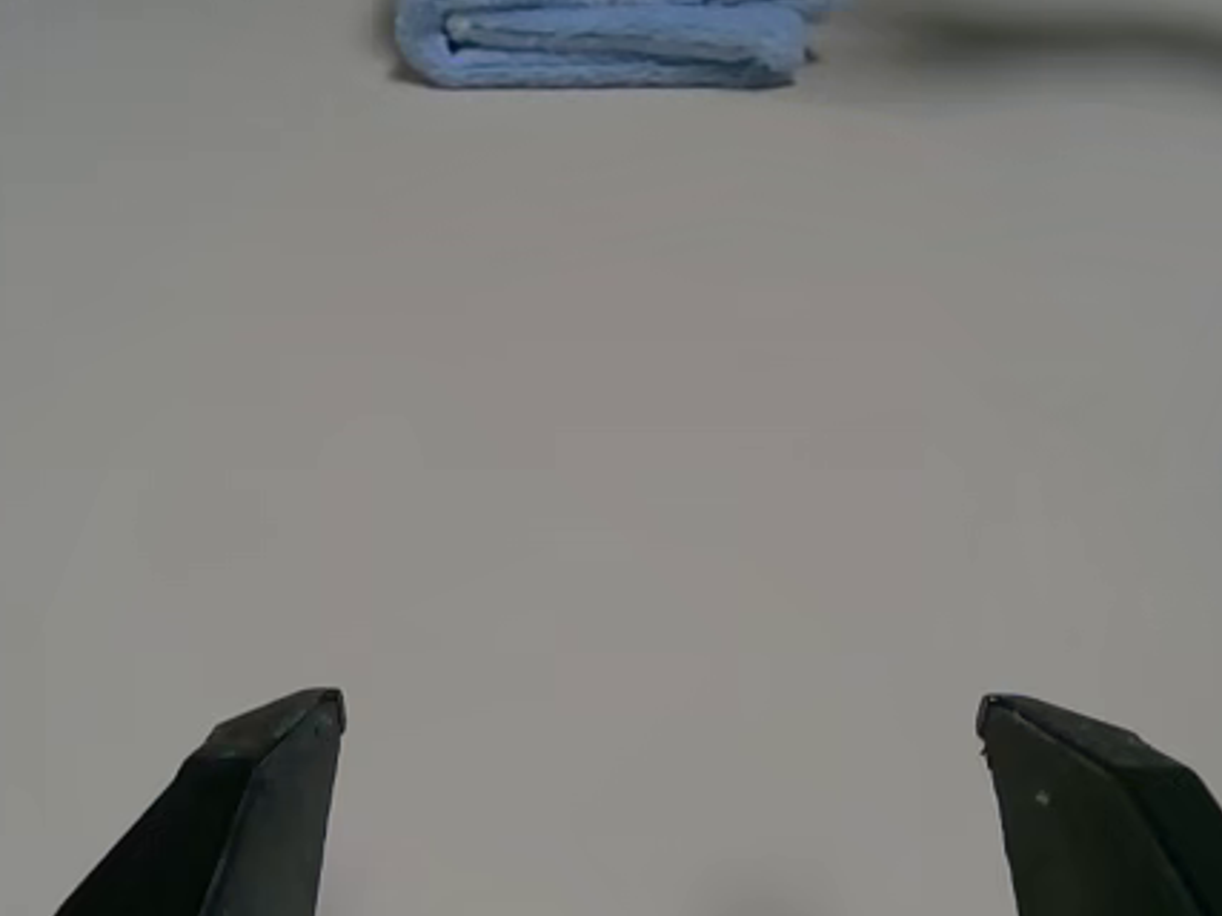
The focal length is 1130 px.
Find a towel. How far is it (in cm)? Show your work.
Pixel: (476, 21)
Edge pixels: (396, 11), (804, 28)
Size in pixels = sqrt((804 - 396)^2 + (28 - 11)^2) = 408 px
Real size: about 16.7 cm
Depth = focal length * real size / size in pixels = 1130 * 16.7 / 408 = 46.3 cm
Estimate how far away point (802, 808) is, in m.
0.194
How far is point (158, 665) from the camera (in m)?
0.215
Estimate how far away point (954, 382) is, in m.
0.290
